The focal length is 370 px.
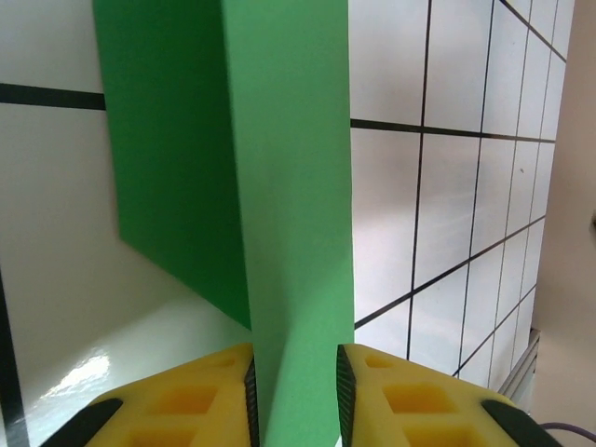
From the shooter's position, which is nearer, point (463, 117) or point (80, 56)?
point (80, 56)

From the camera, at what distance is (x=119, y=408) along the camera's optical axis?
61mm

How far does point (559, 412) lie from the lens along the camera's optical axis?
0.606 m

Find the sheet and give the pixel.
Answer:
(289, 186)

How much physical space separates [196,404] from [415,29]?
0.657ft

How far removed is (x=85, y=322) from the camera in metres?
0.095

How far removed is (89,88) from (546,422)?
0.804 metres

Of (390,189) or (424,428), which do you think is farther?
(390,189)

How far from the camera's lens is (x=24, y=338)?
85mm

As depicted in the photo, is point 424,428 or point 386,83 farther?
point 386,83

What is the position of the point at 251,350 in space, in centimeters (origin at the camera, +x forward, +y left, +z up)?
(8.3, 1.0, -2.8)

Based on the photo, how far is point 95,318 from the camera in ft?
0.316

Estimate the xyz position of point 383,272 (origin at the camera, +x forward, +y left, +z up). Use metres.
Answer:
(0.202, -0.048, -0.026)

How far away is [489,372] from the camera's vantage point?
0.403 meters

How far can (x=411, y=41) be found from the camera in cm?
19.0

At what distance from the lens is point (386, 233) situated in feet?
0.649

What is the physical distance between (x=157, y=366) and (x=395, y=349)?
15.7cm

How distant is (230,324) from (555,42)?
48.9 cm
